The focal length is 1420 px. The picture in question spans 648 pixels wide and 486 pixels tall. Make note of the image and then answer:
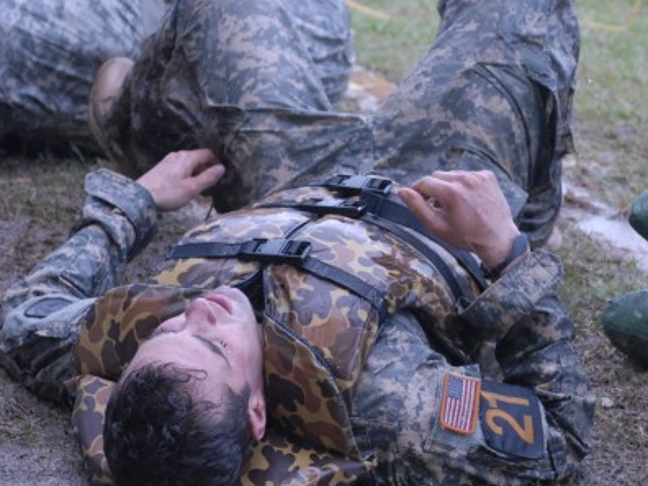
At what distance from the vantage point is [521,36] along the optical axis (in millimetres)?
3247

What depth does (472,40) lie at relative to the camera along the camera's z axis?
10.7 ft

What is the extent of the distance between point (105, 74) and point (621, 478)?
184 centimetres

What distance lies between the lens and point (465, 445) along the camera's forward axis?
253 centimetres

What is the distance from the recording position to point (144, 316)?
2.58 metres

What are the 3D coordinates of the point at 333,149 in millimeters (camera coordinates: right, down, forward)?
(20, -210, 3205)

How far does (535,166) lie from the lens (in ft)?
11.0

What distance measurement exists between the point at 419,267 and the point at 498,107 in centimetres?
62

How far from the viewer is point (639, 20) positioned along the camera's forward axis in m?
7.03

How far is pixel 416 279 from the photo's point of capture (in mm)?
2685

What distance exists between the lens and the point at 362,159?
3.22 m

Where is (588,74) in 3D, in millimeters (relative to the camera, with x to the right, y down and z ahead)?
(1097, -699, 5865)

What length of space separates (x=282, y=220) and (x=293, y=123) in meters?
0.48

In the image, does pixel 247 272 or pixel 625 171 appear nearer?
pixel 247 272

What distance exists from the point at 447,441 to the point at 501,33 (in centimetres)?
112

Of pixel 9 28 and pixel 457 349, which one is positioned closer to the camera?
pixel 457 349

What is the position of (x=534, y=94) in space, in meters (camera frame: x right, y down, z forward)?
(0.48, -0.34, 3.23)

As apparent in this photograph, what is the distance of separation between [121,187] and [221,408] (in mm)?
1064

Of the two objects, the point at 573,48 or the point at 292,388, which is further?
the point at 573,48

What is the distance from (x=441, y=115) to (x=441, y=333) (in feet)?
2.12

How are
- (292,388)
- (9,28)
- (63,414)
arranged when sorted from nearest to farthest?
1. (292,388)
2. (63,414)
3. (9,28)

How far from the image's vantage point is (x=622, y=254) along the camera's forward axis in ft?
13.3

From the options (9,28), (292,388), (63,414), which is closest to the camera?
(292,388)
